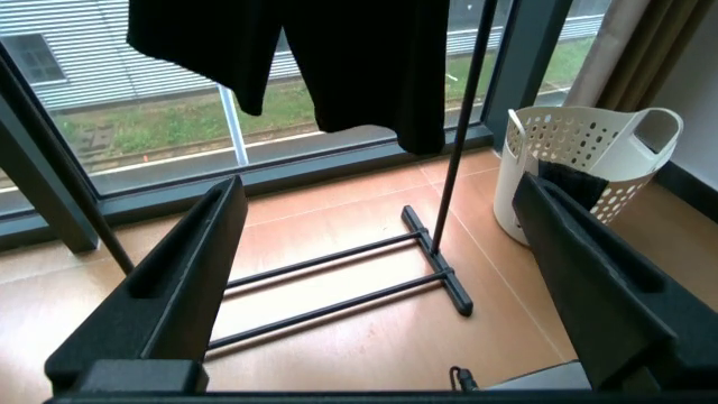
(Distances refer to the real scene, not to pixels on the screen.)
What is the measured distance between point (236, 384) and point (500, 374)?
1.921 ft

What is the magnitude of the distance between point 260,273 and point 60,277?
0.623 meters

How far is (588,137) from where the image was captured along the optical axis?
1173 mm

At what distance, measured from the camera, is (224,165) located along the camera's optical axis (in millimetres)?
1229

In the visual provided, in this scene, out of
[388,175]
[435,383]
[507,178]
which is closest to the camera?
[435,383]

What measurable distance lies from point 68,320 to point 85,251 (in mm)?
272

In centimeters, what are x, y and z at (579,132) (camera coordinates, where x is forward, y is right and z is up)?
(118.4, 72.7, 22.8)

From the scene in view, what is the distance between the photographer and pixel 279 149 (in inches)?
51.01

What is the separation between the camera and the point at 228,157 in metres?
1.220

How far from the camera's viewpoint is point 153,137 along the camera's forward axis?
3.667 ft

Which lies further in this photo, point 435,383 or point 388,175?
point 388,175

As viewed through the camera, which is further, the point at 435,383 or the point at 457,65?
the point at 457,65

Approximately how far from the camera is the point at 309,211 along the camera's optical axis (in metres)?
1.244

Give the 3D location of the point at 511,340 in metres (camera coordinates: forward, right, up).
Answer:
(0.868, 0.369, -0.329)

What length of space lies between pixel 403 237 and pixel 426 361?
385 millimetres

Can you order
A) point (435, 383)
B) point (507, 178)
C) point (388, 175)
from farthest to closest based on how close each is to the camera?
point (388, 175) > point (507, 178) > point (435, 383)

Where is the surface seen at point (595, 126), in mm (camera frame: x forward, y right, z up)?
(1150, 757, 243)

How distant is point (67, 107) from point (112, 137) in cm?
12.9

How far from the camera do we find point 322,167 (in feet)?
4.253

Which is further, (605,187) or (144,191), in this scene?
(144,191)

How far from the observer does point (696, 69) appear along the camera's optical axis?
1.180m

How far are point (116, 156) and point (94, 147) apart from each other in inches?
2.33

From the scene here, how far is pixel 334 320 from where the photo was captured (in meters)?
0.938
